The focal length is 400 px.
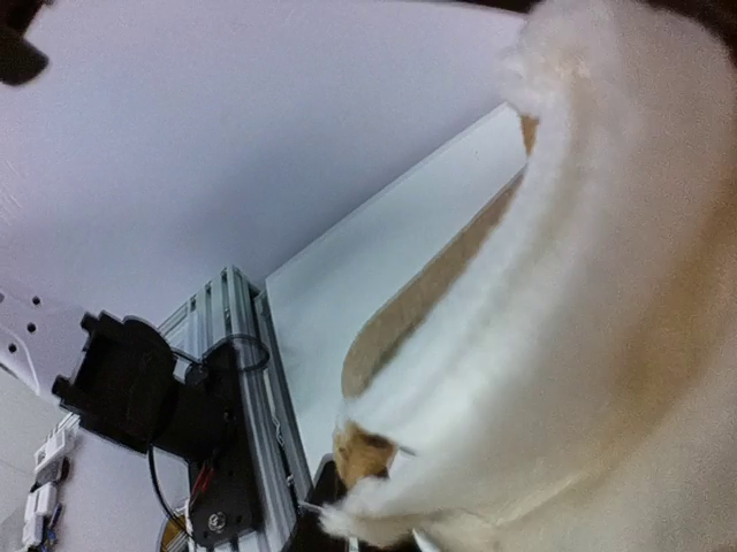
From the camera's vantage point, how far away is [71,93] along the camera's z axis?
0.278 metres

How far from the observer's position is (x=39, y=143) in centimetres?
29.1

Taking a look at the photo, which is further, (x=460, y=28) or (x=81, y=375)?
(x=460, y=28)

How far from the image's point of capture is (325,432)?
276 millimetres

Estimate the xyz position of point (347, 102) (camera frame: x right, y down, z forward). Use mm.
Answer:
(-13, -176, 374)

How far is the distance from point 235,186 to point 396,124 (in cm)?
18.3

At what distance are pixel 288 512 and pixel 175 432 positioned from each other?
103mm

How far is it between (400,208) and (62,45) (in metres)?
0.370

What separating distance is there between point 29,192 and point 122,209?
115 mm

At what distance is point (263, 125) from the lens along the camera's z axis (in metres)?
0.362

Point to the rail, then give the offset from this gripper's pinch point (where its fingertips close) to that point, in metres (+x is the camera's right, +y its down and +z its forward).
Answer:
(248,368), offset (-0.101, 0.031, 0.251)

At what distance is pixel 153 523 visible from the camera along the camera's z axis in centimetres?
29.1

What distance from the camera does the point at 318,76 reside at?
0.349 meters

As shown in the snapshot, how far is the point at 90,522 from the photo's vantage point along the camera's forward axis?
346mm

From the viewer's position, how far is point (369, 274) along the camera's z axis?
35.5 centimetres

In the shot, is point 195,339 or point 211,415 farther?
point 195,339

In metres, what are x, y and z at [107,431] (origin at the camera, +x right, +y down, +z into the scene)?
(-0.165, 0.101, 0.209)

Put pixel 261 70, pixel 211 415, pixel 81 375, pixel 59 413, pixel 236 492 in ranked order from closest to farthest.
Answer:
pixel 81 375 < pixel 236 492 < pixel 211 415 < pixel 261 70 < pixel 59 413
